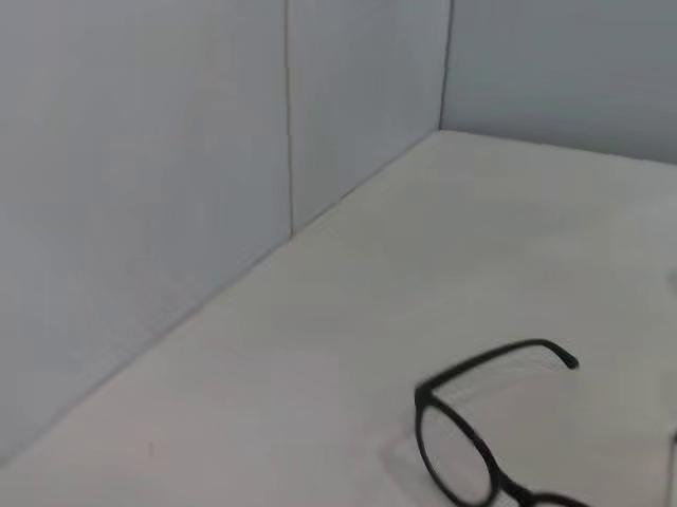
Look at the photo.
- the point at (664,293) distance from viewpoint: 52 centimetres
- distance from the point at (396,167) to the point at (71,418): 47 centimetres
- distance camera to the point at (446,319): 49 centimetres
- camera range to the point at (579,259): 56 centimetres
- the point at (396,167) depth value: 75 centimetres
- range offset the point at (215,233) behind the point at (71,418): 9 centimetres
- the point at (669,50) camera distance: 73 centimetres
